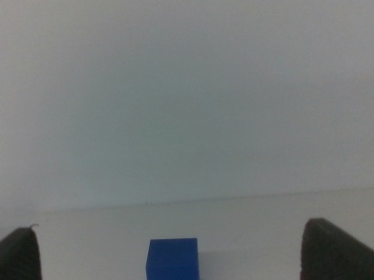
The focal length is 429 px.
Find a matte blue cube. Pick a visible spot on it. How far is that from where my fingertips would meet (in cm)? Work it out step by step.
Where the fingertips would meet: pixel (170, 256), depth ≈ 11.9 cm
Matte blue cube: pixel (173, 275), depth ≈ 41.3 cm
Forward = object depth − fingertip depth = 41.3 − 11.9 = 29.4 cm
Right of the fingertips ≈ 1.2 cm
Down from the fingertips ≈ 9.4 cm
Distance = √(forward² + right² + down²) = √(29.4² + 1.2² + 9.4²) = 30.9 cm
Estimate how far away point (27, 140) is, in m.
0.629
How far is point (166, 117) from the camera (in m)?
0.619
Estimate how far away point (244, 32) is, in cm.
58.2
